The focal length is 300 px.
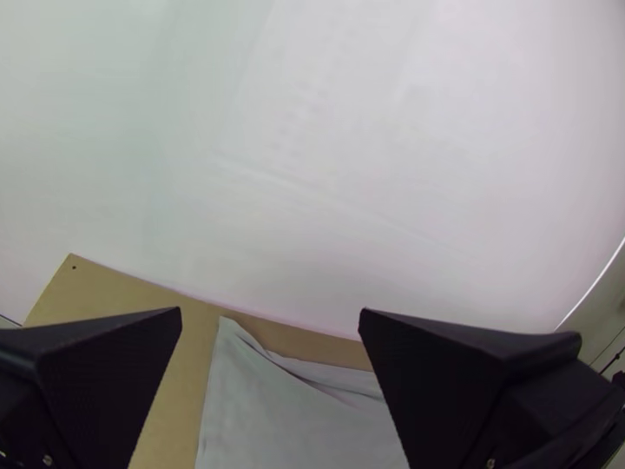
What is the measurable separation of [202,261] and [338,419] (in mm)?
322

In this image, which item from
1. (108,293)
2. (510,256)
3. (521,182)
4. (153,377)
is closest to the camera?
(153,377)

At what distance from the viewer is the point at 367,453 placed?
1.195 feet

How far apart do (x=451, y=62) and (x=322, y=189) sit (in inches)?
9.73

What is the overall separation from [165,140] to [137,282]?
23.9cm

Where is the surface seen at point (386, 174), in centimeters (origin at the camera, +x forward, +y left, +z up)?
(38.7, -10.0, 8.0)

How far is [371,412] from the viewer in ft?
1.421

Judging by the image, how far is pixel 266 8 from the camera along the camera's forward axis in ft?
0.829

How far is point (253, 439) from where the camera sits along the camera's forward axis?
31.5 cm

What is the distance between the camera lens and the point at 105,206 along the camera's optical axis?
0.351 metres

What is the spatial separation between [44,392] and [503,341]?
9.1 cm

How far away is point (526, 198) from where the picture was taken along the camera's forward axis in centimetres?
44.5

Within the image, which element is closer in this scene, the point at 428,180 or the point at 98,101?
the point at 98,101

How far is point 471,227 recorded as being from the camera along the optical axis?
18.18 inches

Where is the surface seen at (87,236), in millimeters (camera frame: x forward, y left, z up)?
(371, 347, -2)

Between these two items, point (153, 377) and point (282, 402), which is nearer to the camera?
point (153, 377)

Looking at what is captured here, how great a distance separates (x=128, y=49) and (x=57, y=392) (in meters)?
0.360

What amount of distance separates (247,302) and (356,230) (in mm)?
215

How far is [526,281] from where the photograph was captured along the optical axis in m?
0.586

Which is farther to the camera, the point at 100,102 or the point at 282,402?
the point at 282,402

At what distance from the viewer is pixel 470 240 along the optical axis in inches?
18.80

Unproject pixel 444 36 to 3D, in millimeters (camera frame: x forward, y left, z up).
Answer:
(287, -175, 243)

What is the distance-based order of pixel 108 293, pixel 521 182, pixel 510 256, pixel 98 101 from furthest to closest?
pixel 510 256, pixel 521 182, pixel 108 293, pixel 98 101
